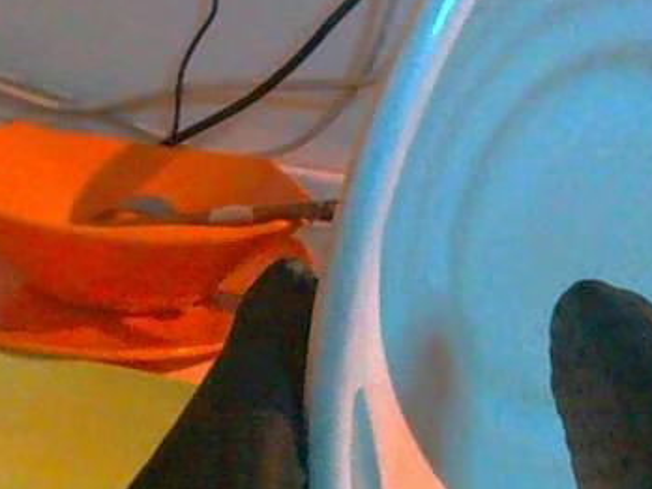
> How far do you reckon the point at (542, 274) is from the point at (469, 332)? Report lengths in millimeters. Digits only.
18
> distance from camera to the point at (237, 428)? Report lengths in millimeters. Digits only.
66
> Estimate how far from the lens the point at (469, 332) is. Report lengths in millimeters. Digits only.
116
